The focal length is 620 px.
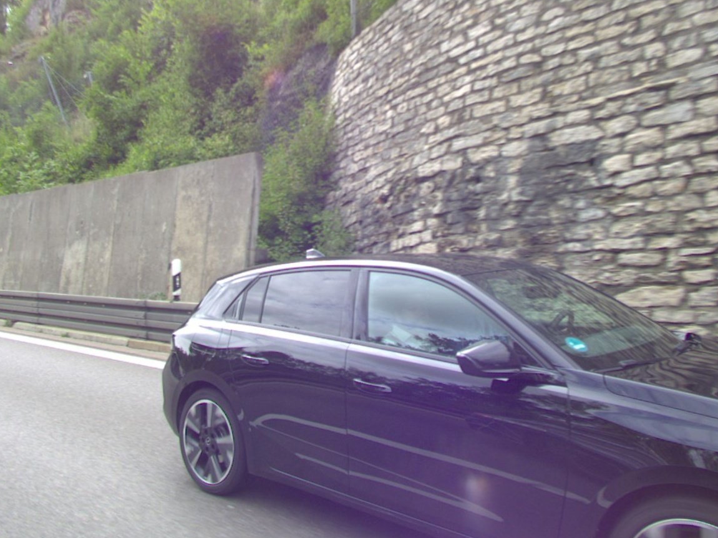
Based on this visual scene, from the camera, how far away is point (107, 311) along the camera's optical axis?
1069 cm

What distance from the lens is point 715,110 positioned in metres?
5.81

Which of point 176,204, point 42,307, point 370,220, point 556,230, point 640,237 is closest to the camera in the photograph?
point 640,237

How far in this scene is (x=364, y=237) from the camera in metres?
9.21

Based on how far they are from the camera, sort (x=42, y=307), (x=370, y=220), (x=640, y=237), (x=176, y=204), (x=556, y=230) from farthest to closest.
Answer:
(x=42, y=307)
(x=176, y=204)
(x=370, y=220)
(x=556, y=230)
(x=640, y=237)

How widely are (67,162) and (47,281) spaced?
9.10m

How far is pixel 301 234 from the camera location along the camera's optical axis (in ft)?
34.8

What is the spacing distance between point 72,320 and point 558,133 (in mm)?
9073

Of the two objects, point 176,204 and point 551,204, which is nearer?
point 551,204

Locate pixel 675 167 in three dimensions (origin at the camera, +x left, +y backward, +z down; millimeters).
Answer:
(-2955, -5970, -932)

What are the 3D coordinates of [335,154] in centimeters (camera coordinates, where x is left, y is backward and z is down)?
(41, -1079, -195)

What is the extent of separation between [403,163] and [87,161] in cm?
1659

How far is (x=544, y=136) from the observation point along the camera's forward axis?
6.78 m

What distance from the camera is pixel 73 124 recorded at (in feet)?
110

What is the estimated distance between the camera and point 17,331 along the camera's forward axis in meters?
12.6

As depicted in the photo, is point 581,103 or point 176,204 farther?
point 176,204

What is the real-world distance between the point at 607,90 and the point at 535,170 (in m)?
1.45

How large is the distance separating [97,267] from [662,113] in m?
10.2

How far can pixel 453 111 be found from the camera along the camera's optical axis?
28.2 feet

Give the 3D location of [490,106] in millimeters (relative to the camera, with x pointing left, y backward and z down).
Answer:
(-1711, -8140, -2060)

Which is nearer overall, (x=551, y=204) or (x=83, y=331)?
(x=551, y=204)

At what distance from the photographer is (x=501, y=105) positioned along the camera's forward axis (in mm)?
8044

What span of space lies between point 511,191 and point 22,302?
10.8 metres
